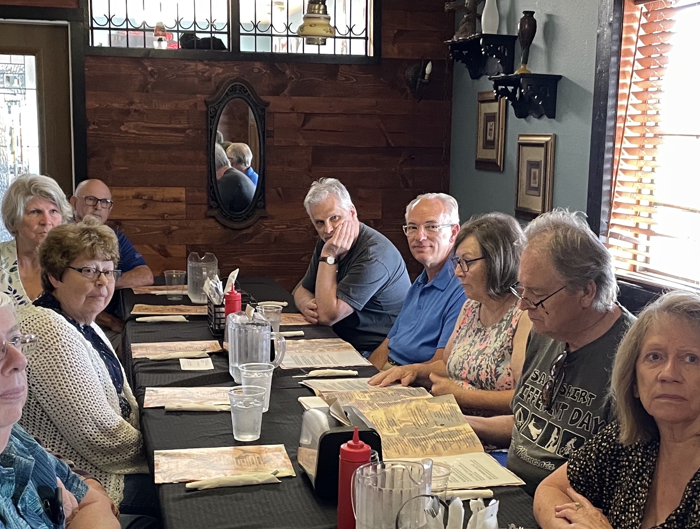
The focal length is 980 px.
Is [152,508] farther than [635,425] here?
Yes

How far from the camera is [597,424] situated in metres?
2.22

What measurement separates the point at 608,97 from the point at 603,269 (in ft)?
6.51

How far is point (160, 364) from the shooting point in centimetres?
327

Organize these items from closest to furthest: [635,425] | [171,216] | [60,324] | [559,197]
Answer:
1. [635,425]
2. [60,324]
3. [559,197]
4. [171,216]

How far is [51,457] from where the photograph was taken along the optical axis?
1.99m

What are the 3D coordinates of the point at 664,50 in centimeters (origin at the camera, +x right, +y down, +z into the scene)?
(123, -84, 384)

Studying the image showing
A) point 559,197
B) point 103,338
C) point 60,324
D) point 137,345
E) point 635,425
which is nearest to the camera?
point 635,425

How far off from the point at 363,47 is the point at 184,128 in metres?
1.18

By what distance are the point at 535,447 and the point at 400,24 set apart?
4.21 m

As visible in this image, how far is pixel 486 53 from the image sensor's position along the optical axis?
5.36m

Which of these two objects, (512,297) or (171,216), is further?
(171,216)

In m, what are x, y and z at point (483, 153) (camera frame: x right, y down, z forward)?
(0.77, -0.64, 5.68)

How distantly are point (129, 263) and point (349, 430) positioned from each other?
366 cm

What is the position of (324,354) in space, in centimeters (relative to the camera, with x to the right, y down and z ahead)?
(-9, 32, 348)

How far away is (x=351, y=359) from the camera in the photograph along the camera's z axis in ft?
11.2

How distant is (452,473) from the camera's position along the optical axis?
2089mm

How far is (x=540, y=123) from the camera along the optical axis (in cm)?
494

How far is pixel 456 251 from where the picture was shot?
10.3ft

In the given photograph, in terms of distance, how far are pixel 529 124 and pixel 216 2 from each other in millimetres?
2089

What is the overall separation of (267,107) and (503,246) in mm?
3247

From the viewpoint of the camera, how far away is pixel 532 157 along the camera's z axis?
4.97 metres
